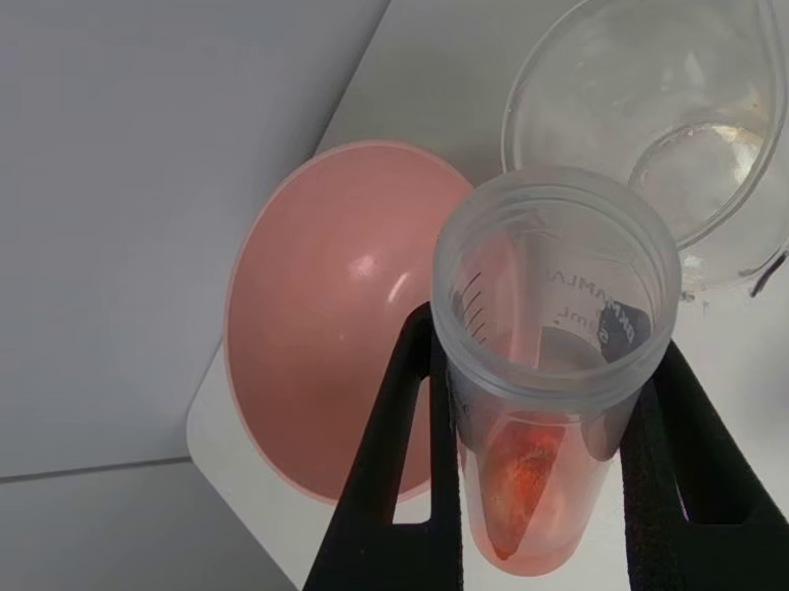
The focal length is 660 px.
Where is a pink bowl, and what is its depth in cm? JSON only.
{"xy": [332, 268], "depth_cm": 33.0}
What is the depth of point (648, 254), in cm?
10.0
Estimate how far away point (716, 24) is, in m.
0.192
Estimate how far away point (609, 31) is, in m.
0.199
